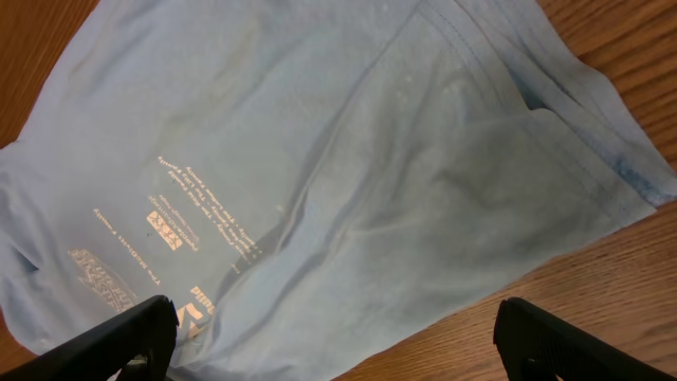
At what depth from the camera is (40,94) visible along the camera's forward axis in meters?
0.322

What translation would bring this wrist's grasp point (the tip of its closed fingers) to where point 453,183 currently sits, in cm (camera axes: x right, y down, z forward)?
(7.3, -3.8, 11.8)

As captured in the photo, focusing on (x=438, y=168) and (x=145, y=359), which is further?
(x=438, y=168)

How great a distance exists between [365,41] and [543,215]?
147 millimetres

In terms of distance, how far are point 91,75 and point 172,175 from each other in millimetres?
110

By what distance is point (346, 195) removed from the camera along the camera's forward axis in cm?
24.2

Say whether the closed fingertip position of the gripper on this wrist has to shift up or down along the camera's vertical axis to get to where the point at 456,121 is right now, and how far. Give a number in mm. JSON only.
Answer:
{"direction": "up", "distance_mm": 75}

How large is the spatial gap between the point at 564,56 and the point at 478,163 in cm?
6.8

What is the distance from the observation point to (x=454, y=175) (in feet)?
0.693

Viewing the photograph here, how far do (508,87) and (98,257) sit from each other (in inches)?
16.49

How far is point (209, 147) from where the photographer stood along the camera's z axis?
0.271 m

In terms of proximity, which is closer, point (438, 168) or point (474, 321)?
point (438, 168)

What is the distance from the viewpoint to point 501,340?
0.093 meters

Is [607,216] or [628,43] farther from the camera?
[607,216]

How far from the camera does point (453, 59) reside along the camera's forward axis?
0.629 feet

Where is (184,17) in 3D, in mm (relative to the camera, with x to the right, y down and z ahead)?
(-108, -122, 243)

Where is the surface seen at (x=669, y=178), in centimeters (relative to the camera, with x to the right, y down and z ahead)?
(17.0, -0.5, 17.3)

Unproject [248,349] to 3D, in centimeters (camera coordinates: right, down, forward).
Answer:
(-8.4, 15.5, 33.0)

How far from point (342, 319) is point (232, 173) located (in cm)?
14.7

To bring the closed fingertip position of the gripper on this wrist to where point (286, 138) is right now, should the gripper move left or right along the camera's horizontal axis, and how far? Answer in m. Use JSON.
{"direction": "left", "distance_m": 0.035}

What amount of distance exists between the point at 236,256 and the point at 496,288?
206 mm

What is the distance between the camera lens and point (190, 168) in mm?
285

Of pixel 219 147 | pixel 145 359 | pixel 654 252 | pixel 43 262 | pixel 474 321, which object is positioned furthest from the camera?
pixel 43 262

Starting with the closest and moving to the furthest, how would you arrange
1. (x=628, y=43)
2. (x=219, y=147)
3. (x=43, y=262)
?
(x=628, y=43)
(x=219, y=147)
(x=43, y=262)

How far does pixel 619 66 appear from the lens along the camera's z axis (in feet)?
0.547

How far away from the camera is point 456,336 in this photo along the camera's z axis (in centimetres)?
24.6

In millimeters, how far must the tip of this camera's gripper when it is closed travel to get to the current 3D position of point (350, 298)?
181
